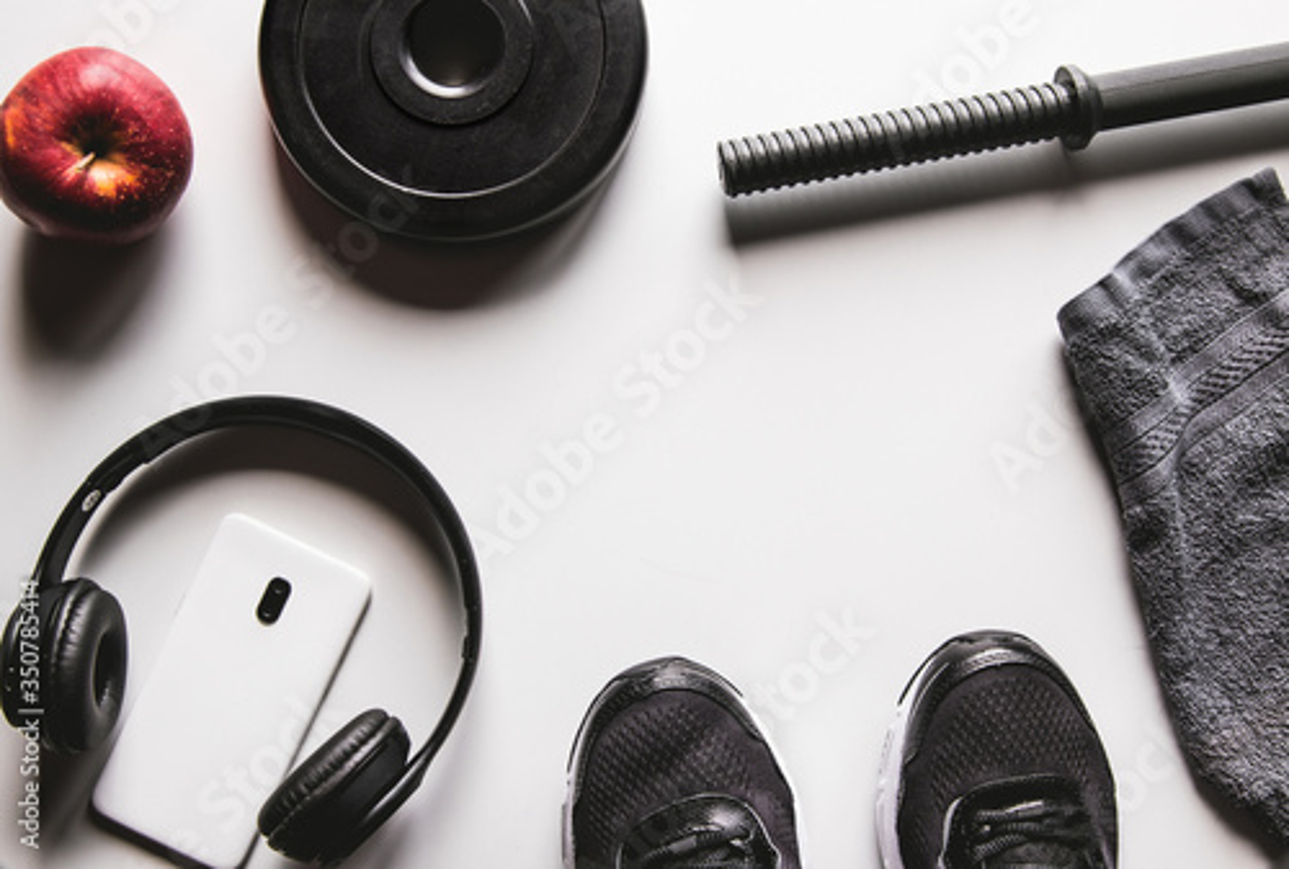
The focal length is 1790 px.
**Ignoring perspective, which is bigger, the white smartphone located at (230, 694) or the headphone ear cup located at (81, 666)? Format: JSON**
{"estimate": "white smartphone"}

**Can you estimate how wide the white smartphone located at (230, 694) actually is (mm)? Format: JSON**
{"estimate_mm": 73}

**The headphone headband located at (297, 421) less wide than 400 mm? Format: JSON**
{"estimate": true}

